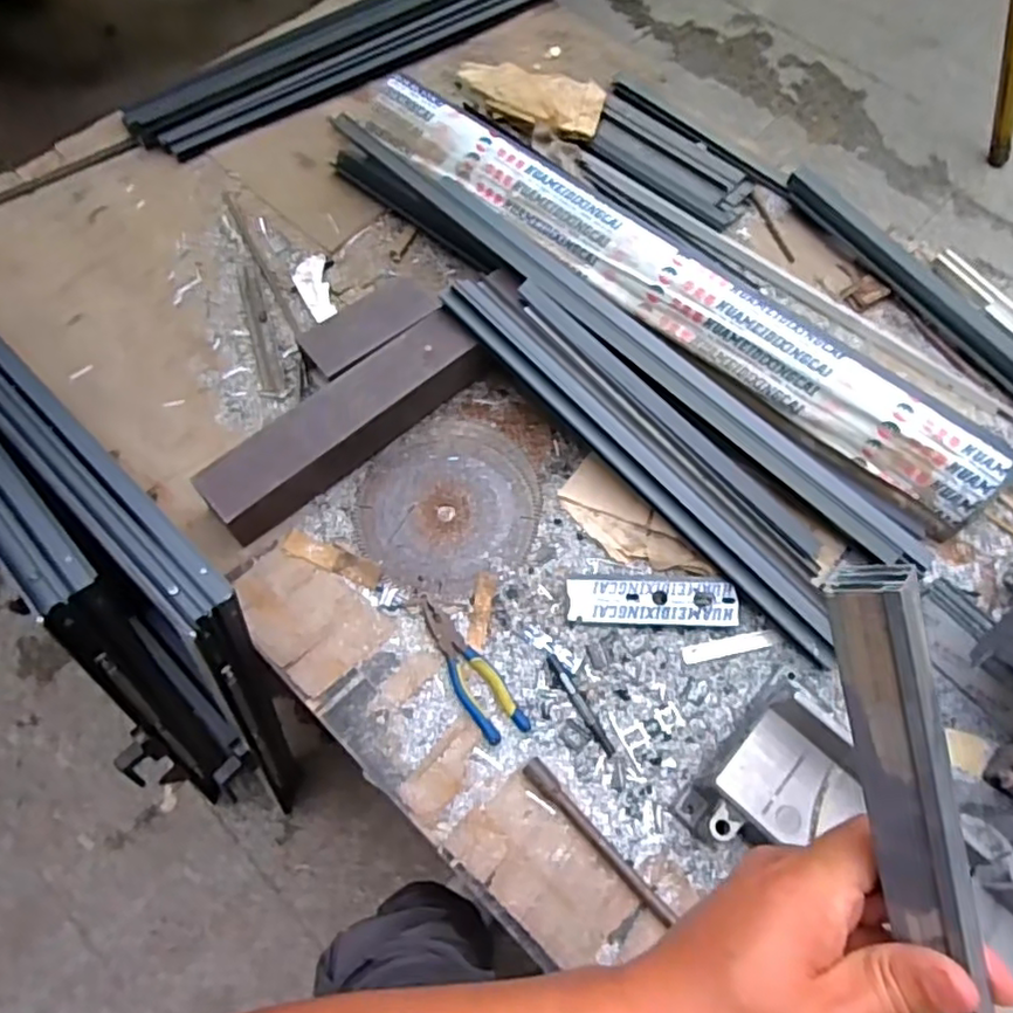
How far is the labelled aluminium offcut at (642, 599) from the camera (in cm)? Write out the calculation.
Edges: (568, 601), (738, 604)
Actual size across the view ≈ 21.2 cm
Apparent size = √((738 − 568)² + (604 − 601)²) = 170 px
Focal length ≈ 700 px
Depth = focal length × actual size / apparent size = 700 × 21.2 / 170 = 87.3 cm
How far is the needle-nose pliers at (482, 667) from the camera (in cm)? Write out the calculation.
Edges: (436, 608), (519, 730)
Actual size across the view ≈ 17.8 cm
Apparent size = √((519 − 436)² + (730 − 608)²) = 148 px
Depth = focal length × actual size / apparent size = 700 × 17.8 / 148 = 84.2 cm
